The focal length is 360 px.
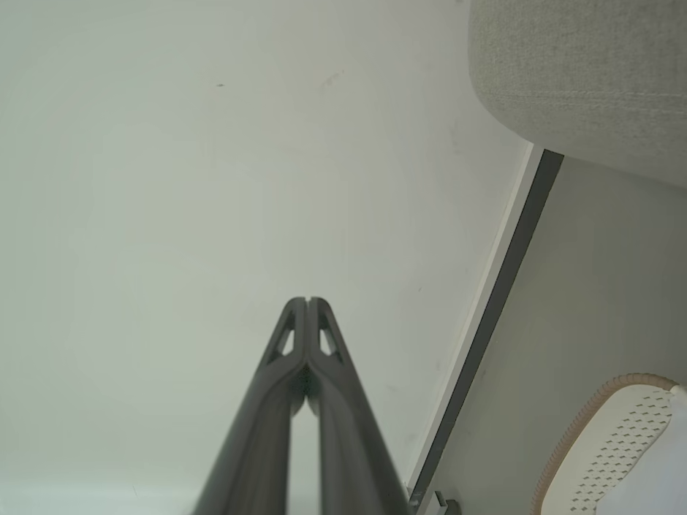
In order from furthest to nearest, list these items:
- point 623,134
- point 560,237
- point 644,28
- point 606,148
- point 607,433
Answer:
point 560,237, point 607,433, point 606,148, point 623,134, point 644,28

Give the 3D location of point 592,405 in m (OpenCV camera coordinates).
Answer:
(0.277, 0.165, 0.401)

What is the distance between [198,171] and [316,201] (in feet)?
0.674

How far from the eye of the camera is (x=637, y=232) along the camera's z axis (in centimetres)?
53.0

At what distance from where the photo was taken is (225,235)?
64.1cm

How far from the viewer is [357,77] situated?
57.2 centimetres

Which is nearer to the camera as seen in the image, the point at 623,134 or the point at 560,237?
the point at 623,134

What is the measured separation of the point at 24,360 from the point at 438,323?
0.900 meters

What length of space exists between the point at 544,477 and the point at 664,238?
1.144ft

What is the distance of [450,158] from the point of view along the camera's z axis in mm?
649

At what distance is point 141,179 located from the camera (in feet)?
1.897

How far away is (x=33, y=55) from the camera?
48.1 centimetres

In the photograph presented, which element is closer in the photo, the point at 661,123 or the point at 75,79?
the point at 661,123

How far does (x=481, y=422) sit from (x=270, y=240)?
647mm

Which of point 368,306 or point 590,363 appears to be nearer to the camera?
point 590,363

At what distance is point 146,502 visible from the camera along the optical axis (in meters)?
0.923

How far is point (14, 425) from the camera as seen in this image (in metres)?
0.742

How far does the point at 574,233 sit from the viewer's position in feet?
2.110

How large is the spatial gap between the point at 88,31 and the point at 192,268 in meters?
0.389

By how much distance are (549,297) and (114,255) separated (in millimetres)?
805

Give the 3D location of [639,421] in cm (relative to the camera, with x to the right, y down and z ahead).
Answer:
(34.0, 18.8, 41.0)

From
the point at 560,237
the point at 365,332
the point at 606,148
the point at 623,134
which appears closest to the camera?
the point at 623,134

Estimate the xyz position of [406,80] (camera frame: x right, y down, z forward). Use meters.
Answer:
(0.097, -0.275, 0.585)
